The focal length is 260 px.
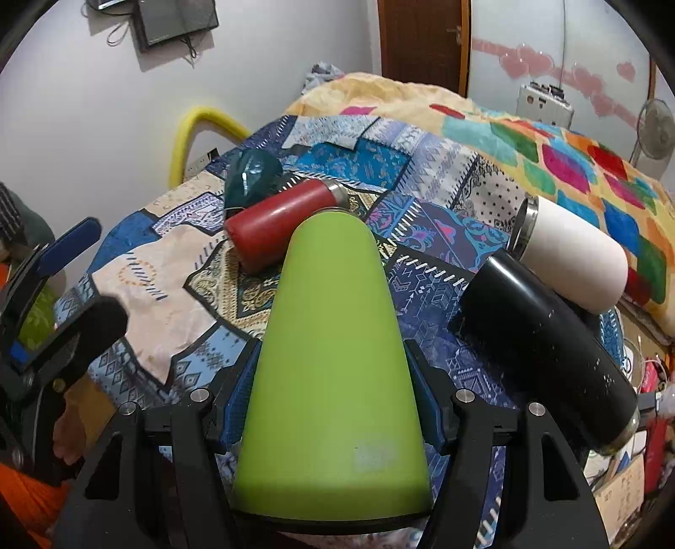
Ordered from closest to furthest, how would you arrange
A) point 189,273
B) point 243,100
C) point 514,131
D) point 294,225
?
1. point 294,225
2. point 189,273
3. point 514,131
4. point 243,100

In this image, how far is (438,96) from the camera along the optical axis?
678 mm

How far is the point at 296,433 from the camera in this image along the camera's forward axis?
63 mm

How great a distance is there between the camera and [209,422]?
0.211 ft

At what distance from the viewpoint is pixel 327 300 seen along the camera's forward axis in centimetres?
9.9

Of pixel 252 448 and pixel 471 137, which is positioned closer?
pixel 252 448

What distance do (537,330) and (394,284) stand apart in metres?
0.13

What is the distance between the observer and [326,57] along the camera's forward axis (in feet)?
4.81

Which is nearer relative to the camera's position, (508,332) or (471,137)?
(508,332)

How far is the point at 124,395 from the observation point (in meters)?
0.19

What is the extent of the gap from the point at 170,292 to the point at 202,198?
1.199ft

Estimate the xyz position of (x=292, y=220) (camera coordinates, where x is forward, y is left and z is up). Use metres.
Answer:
(0.234, 0.034, 0.055)

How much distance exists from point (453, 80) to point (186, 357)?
9.063 feet

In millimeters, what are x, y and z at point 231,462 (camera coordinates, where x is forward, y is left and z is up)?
(152, 74, -138)

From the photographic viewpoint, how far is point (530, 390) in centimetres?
15.3

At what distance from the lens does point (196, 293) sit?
245 mm

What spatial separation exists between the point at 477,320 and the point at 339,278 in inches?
5.07

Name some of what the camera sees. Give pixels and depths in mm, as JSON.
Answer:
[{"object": "patchwork bedspread", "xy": [168, 270], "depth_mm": 276}, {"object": "black flask", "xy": [544, 354], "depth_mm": 126}, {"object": "cup", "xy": [333, 358], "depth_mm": 79}]
